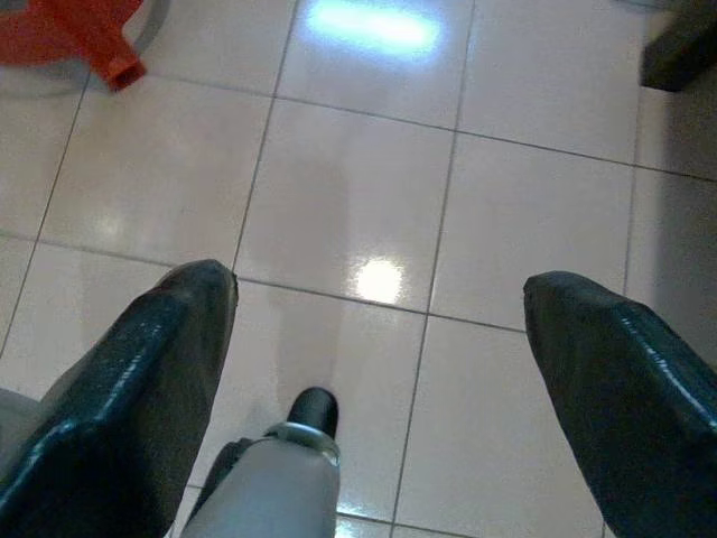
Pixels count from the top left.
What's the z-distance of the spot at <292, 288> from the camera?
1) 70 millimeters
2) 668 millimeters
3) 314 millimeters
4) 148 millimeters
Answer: 2) 668 millimeters
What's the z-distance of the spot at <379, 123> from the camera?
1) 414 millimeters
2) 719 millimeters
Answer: 2) 719 millimeters
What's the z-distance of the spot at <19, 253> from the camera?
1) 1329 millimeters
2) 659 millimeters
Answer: 2) 659 millimeters
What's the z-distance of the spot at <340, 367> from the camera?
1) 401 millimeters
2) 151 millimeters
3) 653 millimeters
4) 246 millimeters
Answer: 3) 653 millimeters
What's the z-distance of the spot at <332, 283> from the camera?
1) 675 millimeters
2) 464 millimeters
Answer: 1) 675 millimeters
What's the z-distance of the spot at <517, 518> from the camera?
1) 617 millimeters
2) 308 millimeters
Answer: 1) 617 millimeters
